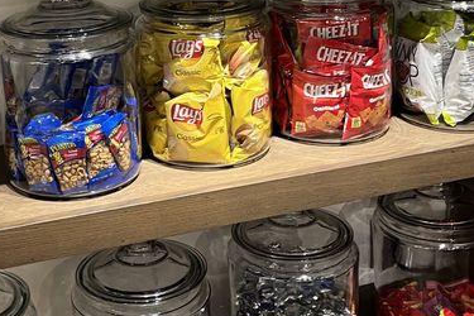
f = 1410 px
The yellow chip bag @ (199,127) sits 2.00 m from the camera.
